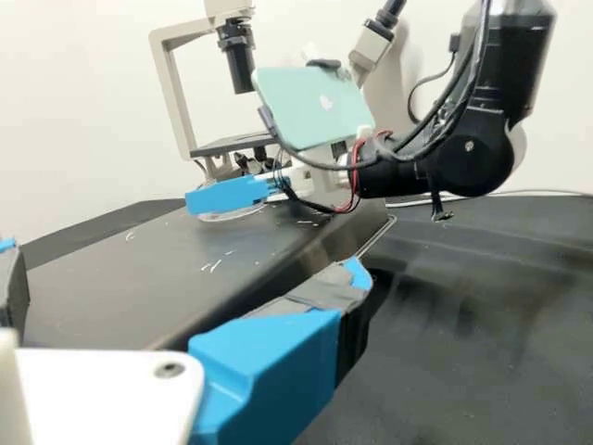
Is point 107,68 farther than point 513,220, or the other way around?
point 107,68

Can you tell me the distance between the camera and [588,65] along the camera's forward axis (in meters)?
0.572

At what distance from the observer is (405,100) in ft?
2.389

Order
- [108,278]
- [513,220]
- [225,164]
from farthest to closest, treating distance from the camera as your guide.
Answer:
1. [225,164]
2. [513,220]
3. [108,278]

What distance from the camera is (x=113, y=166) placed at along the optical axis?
1.275m

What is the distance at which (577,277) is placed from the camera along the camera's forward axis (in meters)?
0.404

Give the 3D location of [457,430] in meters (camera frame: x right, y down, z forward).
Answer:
(0.104, 0.132, 0.270)

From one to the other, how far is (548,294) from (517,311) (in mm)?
40

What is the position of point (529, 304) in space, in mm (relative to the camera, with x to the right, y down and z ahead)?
(213, 73, 380)

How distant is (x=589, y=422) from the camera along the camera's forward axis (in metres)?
0.256

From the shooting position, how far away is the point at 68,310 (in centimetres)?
29.5

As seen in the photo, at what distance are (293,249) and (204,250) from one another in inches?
3.35

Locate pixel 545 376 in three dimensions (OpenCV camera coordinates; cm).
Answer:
(17.7, 10.8, 29.7)

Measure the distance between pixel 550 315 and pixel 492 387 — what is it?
10.6 cm

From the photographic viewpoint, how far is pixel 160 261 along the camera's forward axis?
0.355 metres

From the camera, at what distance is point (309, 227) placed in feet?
1.194

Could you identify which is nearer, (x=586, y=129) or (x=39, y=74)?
(x=586, y=129)

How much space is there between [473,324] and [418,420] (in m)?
0.121

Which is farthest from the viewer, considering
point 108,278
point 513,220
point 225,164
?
point 225,164

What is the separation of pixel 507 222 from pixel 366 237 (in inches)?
10.09

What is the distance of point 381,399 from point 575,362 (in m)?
0.142

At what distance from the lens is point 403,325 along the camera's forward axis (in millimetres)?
388
